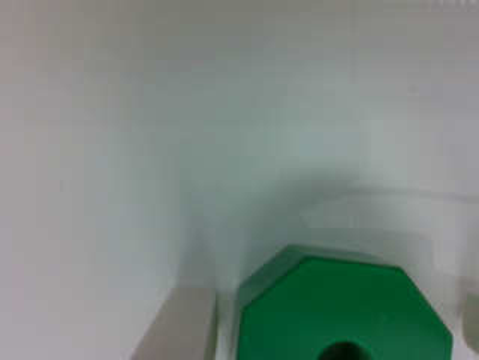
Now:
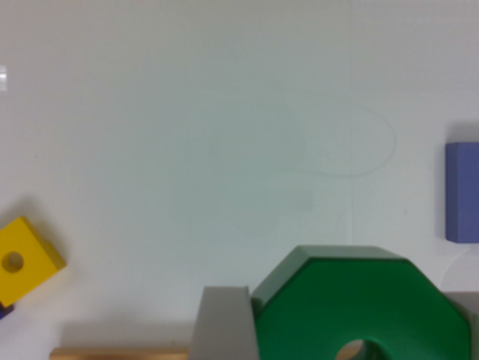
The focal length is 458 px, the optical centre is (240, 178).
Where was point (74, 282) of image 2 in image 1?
out of view
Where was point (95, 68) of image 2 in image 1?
out of view
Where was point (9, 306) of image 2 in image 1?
out of view
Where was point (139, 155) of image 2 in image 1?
out of view
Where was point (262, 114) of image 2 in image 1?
[281, 41]
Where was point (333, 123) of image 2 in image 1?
[448, 65]
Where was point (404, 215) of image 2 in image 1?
out of view
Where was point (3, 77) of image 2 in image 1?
out of view
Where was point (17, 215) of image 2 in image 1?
out of view
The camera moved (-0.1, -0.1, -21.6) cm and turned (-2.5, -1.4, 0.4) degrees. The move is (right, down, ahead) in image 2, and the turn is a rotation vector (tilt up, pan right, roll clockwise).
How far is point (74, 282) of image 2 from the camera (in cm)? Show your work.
Same point in image 1: out of view, so can't triangulate
Estimated depth ≈ 36.7 cm
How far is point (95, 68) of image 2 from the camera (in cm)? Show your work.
Same point in image 1: out of view, so can't triangulate
Estimated depth ≈ 36.3 cm
